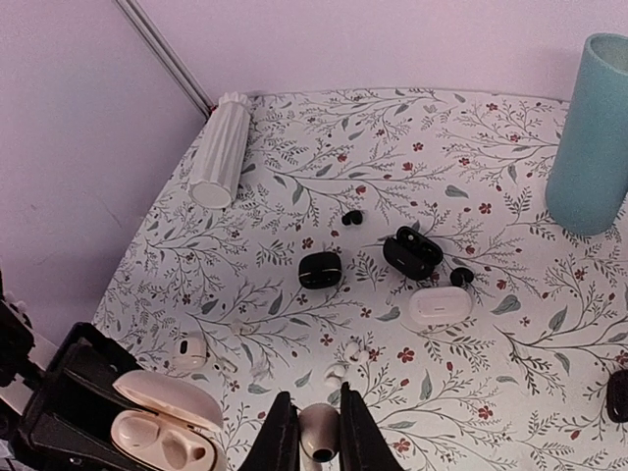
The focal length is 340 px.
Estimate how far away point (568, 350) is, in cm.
25.8
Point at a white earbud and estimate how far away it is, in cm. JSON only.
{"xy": [319, 432], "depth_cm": 7.0}
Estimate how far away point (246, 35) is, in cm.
55.8
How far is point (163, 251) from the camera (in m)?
0.557
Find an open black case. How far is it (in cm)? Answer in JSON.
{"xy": [412, 252], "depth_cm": 36.3}
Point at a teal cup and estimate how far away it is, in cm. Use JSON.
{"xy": [594, 137], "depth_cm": 21.0}
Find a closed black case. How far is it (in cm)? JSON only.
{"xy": [320, 270], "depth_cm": 39.3}
